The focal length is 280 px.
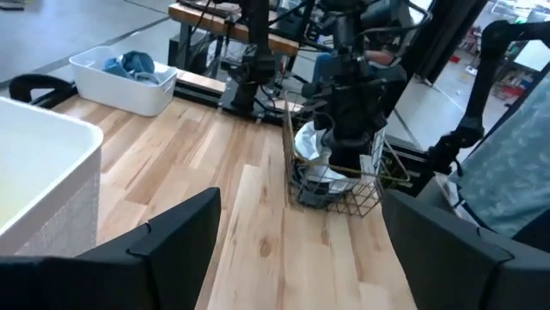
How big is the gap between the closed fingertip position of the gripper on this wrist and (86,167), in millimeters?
175

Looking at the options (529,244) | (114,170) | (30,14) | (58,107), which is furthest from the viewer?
(30,14)

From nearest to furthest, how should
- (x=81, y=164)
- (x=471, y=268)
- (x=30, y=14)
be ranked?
(x=471, y=268), (x=81, y=164), (x=30, y=14)

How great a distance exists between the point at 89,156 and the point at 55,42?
10.732 ft

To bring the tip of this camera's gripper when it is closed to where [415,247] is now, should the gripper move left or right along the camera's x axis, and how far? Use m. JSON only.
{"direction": "right", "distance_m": 0.032}

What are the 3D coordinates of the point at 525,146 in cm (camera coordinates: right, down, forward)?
(182.5, -7.7, 201.8)

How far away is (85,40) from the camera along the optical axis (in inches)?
110.93

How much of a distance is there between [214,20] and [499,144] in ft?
7.703

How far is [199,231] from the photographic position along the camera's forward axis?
8.5 centimetres

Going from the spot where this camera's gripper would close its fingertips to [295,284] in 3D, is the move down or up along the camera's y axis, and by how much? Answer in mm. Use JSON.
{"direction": "down", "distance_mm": 169}

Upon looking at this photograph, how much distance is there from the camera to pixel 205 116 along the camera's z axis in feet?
2.345

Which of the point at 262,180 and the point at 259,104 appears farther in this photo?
the point at 259,104

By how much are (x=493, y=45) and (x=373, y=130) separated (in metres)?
0.370

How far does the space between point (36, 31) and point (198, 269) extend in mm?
3703

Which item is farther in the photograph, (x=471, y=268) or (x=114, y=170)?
(x=114, y=170)

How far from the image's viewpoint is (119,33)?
3.250 meters

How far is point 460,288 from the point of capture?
2.66 inches

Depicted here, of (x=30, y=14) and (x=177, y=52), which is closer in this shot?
(x=177, y=52)

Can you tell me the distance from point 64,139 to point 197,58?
7.057ft

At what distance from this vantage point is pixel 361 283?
1.458ft

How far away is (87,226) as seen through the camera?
0.782ft

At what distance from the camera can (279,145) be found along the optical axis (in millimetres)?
706

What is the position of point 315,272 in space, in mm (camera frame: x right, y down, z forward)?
(62, 181, 438)

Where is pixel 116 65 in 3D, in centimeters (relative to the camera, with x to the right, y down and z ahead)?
(-34.4, -19.8, 59.2)

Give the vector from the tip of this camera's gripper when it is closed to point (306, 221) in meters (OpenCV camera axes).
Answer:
(0.045, 0.101, 0.410)

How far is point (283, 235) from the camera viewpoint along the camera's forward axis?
1.567ft
